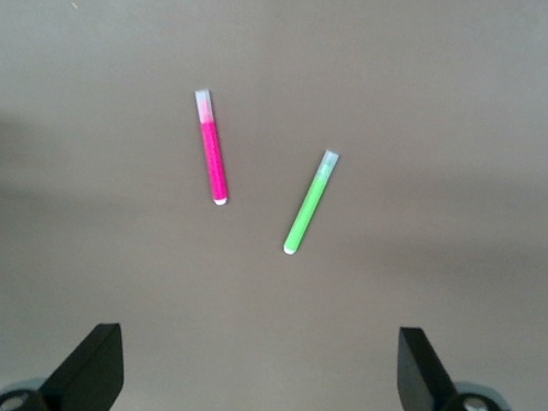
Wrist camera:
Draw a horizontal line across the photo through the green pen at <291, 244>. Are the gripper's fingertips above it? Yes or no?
no
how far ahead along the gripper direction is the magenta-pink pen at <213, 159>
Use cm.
37.9cm
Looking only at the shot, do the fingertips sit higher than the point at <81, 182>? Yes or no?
no
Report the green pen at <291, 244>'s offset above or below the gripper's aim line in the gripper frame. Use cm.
down: 7.7cm
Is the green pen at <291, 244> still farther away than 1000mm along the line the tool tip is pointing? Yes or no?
no
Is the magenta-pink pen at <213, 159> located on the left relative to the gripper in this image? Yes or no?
yes
